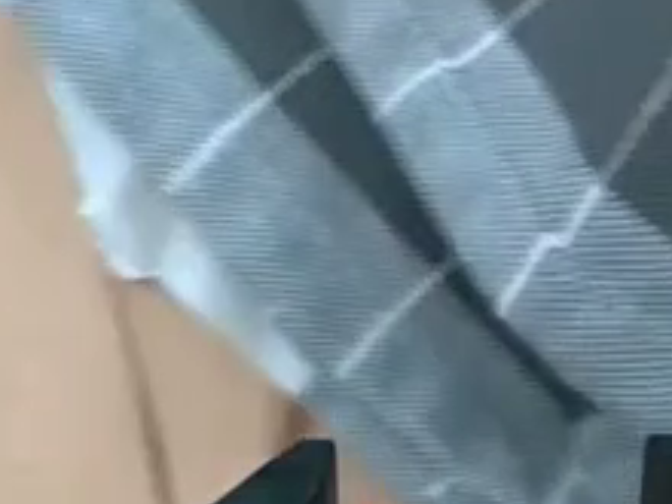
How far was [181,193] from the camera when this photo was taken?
0.141 meters

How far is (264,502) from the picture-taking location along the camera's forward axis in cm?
8.7

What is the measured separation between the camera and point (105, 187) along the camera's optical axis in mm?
149

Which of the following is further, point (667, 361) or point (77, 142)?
point (77, 142)

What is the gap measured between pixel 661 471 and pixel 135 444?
83 millimetres

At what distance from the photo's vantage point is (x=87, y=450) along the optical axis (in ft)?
0.504

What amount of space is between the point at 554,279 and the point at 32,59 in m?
0.087

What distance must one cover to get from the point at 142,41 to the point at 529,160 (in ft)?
0.183

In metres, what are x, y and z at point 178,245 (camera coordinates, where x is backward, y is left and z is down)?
(-0.147, 0.023, -0.001)

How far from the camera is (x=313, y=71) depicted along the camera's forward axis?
140 mm

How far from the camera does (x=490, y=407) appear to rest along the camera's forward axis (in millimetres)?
134

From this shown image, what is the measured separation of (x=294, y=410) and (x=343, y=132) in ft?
0.135

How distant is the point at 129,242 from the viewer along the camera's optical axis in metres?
0.149

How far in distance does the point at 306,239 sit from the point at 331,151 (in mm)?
13

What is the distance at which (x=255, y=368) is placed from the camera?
14.7cm

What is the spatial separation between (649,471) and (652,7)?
0.198ft

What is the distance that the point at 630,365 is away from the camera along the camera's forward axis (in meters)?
0.125

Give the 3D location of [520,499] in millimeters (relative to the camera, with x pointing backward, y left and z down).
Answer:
(-133, -26, 34)

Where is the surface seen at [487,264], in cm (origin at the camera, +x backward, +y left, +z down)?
(-13.1, -2.0, 0.2)
